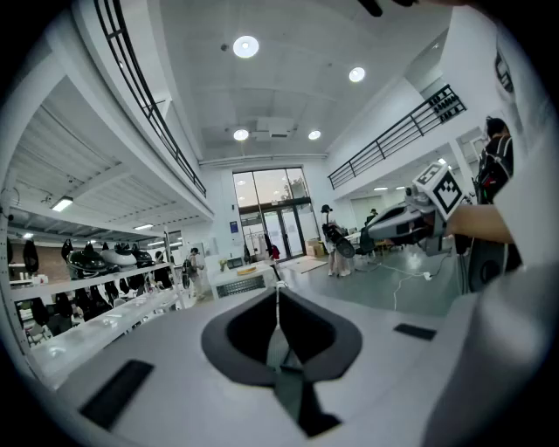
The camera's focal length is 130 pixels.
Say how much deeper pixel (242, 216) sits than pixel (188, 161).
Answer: Pixel (242, 216) is 177 centimetres farther back.
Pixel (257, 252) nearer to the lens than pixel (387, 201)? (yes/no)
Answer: Yes
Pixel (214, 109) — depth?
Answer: Roughly 316 centimetres.
